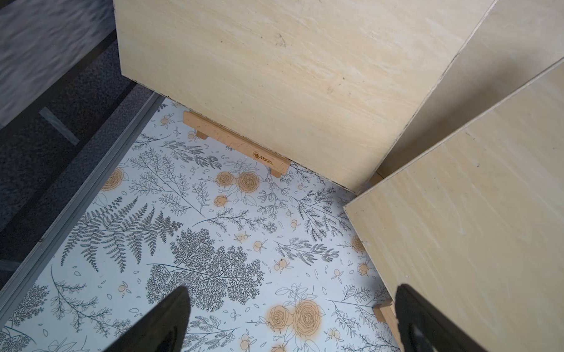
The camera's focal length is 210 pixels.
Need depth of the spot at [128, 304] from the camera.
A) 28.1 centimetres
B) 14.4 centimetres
A) 28.1 centimetres
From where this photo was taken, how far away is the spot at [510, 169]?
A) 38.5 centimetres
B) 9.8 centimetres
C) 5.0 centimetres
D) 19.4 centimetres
D) 19.4 centimetres
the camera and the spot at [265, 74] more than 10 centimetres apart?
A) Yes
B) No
A) Yes
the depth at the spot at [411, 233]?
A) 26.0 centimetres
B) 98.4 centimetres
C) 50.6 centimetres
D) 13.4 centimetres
A) 26.0 centimetres
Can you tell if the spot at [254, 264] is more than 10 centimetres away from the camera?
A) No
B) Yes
B) Yes
